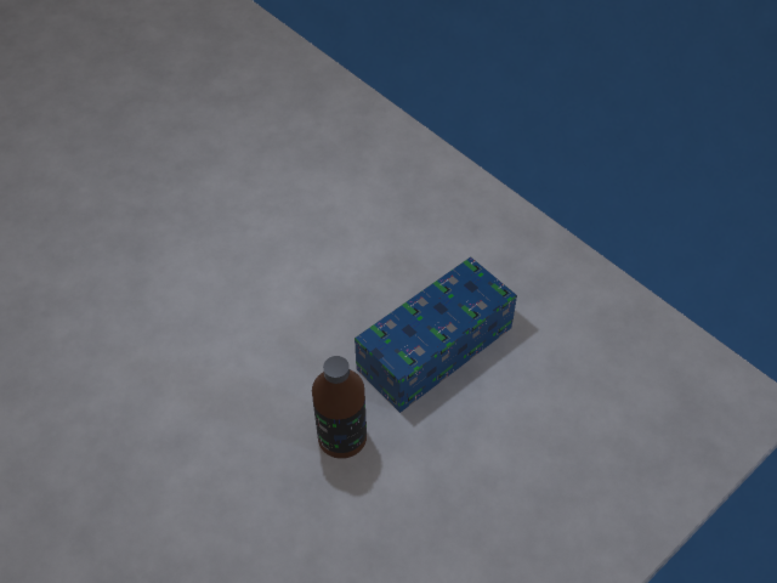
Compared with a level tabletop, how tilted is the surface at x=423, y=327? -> 0°
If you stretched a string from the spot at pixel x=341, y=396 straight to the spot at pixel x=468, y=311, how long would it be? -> 236 millimetres
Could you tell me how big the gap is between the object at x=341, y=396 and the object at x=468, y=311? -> 47 millimetres
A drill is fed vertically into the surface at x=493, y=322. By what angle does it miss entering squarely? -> 90°
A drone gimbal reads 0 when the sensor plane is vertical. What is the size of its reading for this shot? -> 52°
